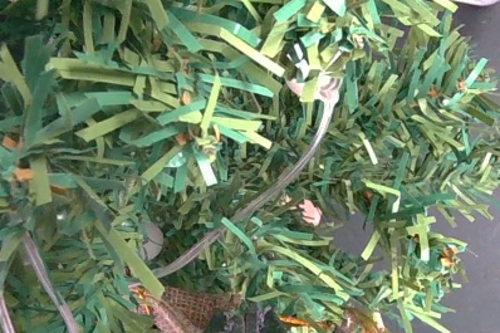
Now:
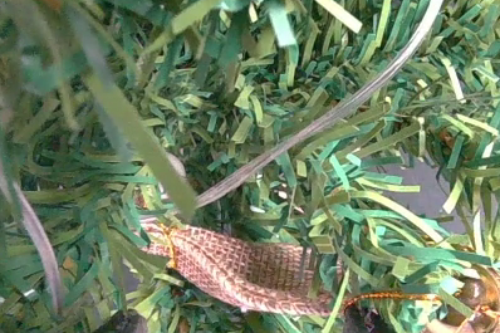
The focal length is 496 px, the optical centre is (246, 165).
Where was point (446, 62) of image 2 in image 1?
[362, 135]
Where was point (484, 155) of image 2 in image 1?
[393, 210]
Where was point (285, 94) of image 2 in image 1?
[241, 165]
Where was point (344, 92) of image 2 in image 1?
[287, 161]
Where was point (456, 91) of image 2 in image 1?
[372, 157]
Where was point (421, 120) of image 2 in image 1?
[348, 182]
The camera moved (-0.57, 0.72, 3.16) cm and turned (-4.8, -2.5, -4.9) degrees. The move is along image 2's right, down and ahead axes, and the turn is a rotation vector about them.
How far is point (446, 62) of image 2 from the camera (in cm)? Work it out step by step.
Same point in image 1: (362, 135)
Lens distortion: small
With the camera's turn undone = (362, 135) rotated by (4.8, 2.5, 4.9) degrees = (390, 104)
Shift in x = 390 − 446 = -56 px
Pixels from centre = 390 − 246 = 144 px
Depth = (focal length × move right − pixels from centre × move ahead) / shift = (496 × (-0.57) − 144 × 3.16) / (-56) = (-282.72 − 455.04) / (-56) = -737.76 / (-56) = 13.2 cm
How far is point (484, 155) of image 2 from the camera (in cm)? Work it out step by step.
Same point in image 1: (393, 210)
Lens distortion: small
With the camera's turn undone = (393, 210) rotated by (4.8, 2.5, 4.9) degrees = (413, 182)
Shift in x = 413 − 484 = -71 px
Pixels from centre = 413 − 246 = 167 px
Depth = (focal length × move right − pixels from centre × move ahead) / shift = (496 × (-0.57) − 167 × 3.16) / (-71) = (-282.72 − 527.72) / (-71) = -810.44 / (-71) = 11.4 cm
